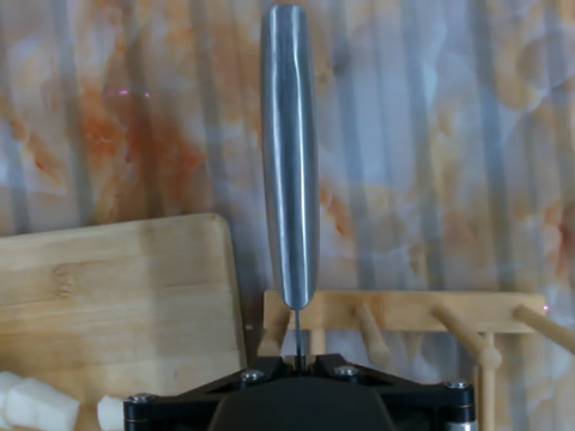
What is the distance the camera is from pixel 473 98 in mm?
313

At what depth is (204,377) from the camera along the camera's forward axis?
1.018 feet

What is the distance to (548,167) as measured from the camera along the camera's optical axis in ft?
1.022

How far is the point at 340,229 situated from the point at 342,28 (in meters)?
0.117

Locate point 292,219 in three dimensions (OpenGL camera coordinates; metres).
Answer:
(0.002, -0.001, -0.168)

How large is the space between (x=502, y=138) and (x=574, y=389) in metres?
0.155

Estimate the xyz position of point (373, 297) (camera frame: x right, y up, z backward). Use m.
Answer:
(0.050, -0.047, -0.310)

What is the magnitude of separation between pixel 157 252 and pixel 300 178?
0.167 meters

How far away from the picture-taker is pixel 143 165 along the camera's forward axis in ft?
1.071

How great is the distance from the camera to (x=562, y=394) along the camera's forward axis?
31.6cm

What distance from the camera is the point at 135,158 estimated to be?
0.327 m

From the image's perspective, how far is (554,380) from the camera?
31.6 cm

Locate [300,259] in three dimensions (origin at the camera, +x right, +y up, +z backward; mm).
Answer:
(4, -14, -171)

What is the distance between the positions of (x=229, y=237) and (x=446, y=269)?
0.129 metres

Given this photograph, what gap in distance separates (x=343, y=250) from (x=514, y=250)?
100 millimetres

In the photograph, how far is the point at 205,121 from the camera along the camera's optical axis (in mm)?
323

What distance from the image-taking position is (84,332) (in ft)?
1.029

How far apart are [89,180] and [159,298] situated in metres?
0.084
